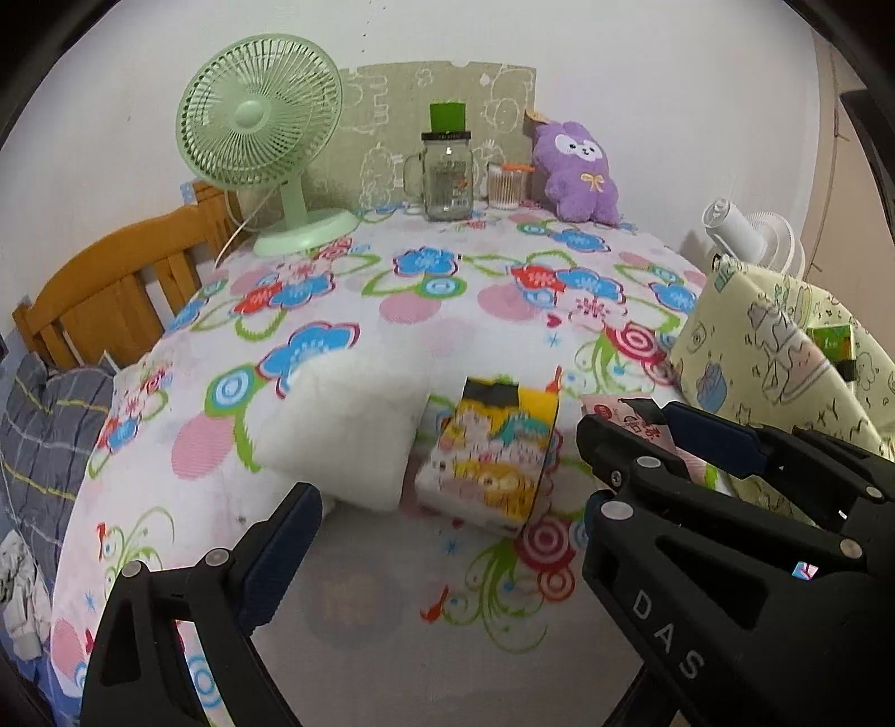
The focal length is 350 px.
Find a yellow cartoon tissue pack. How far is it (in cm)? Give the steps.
Pixel: (480, 475)
Endpoints: (438, 439), (543, 468)
Apparent size = √((543 − 438)² + (468 − 439)²) = 109 px
True size ≈ 5.0 cm
Distance = focal length × true size / apparent size = 350 × 5.0 / 109 = 16.1 cm
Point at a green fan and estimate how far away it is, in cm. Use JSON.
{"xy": [250, 130], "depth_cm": 25.6}
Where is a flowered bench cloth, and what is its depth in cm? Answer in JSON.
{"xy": [411, 617], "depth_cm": 12.3}
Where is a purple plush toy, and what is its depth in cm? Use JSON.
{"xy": [582, 190], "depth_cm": 45.6}
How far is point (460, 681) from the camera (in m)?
0.101
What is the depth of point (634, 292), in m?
0.315
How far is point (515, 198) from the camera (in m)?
0.526
